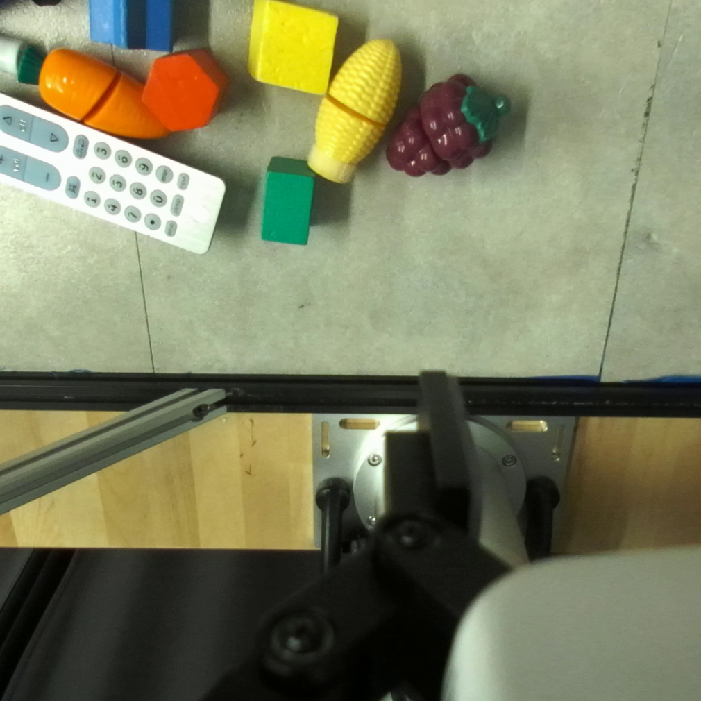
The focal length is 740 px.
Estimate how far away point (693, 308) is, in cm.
48.6
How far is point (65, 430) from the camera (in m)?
0.534
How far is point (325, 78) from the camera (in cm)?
39.5
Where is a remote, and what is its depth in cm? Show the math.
Position in the image: (24, 146)
Opposite edges: (71, 206), (99, 131)
Apparent span = √((99 - 71)² + (206 - 131)²) = 80 px
Physical span ≈ 4.7 cm
Depth = focal length · physical span / apparent span = 740 · 4.7 / 80 = 43.5 cm
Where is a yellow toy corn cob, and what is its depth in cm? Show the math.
Position in the image: (357, 105)
Opposite edges: (322, 176), (390, 41)
Apparent span = √((390 - 322)² + (176 - 41)²) = 151 px
Physical span ≈ 7.8 cm
Depth = focal length · physical span / apparent span = 740 · 7.8 / 151 = 38.2 cm
